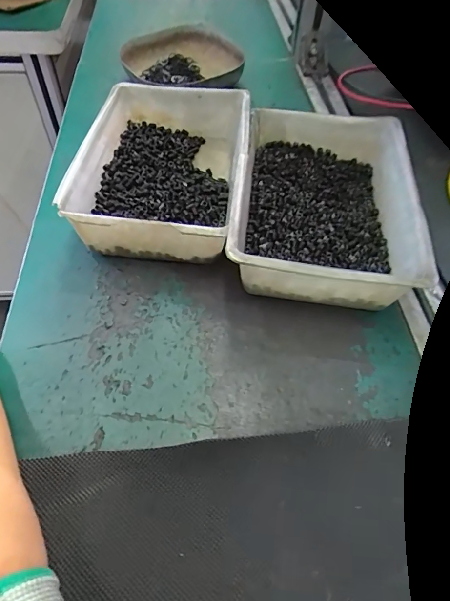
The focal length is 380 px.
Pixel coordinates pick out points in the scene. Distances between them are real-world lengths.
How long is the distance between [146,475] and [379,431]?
142 millimetres

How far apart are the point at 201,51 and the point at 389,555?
55.1 cm

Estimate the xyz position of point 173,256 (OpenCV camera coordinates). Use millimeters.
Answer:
(-41, -35, 312)

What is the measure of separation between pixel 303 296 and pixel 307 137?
0.171 m

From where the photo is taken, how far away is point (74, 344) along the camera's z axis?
276mm

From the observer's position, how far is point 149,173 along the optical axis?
35.9cm

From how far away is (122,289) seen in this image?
30.4cm

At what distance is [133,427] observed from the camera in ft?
0.799

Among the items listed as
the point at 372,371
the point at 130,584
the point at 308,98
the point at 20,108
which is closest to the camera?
the point at 130,584

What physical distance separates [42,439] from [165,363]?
0.088m

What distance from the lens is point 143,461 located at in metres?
0.223

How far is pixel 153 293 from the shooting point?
0.303m

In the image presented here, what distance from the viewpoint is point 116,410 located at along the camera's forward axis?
0.249 meters

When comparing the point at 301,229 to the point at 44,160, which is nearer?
the point at 301,229

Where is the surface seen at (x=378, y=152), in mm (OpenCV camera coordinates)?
(141, -137, 355)

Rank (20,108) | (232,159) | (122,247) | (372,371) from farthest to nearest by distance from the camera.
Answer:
(20,108) > (232,159) > (122,247) > (372,371)

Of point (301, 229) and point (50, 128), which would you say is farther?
point (50, 128)

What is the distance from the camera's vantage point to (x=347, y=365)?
26.9 cm

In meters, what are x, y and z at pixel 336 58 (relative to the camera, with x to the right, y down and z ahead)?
(0.143, -0.310, 0.494)

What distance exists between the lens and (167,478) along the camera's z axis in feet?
0.721

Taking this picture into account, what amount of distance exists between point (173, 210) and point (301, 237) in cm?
11.0

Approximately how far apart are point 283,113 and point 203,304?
19.9 cm
